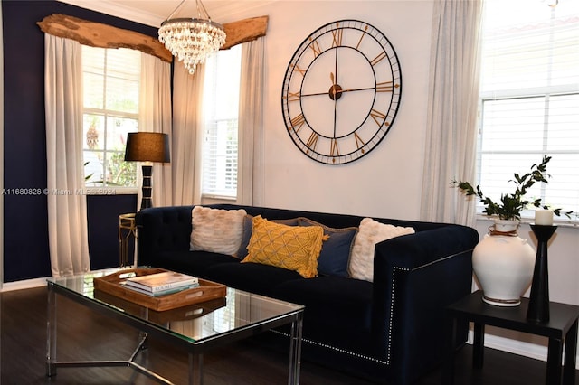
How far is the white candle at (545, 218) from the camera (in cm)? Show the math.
Edges: (534, 217), (553, 217)
Actual size ≈ 9.6 cm
Apparent size = 553 - 534 = 19 px
Focal length ≈ 470 px
Depth = focal length × actual size / apparent size = 470 × 9.6 / 19 = 237.5 cm
